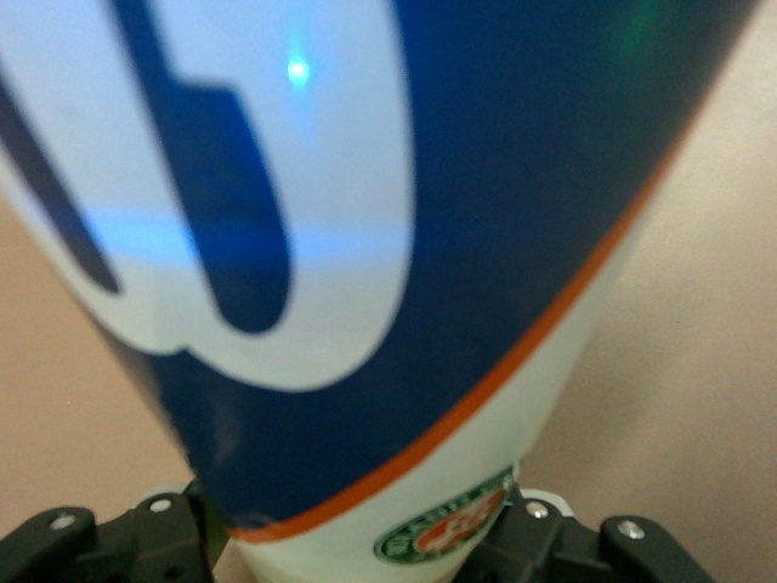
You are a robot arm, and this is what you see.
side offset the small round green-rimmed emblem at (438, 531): 0.018 m right.
